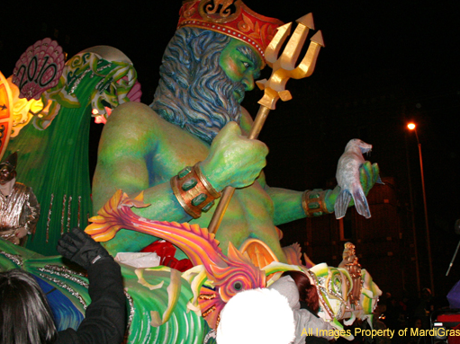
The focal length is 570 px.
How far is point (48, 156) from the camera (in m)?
5.170
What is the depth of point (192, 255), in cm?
453.8
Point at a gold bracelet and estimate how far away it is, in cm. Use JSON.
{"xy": [193, 190], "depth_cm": 454.2}
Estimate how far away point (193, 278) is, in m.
4.305
